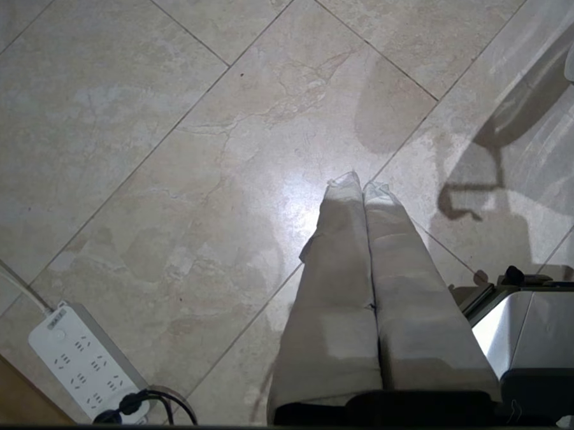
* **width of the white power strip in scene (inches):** 4
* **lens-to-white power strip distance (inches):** 28
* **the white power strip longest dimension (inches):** 8
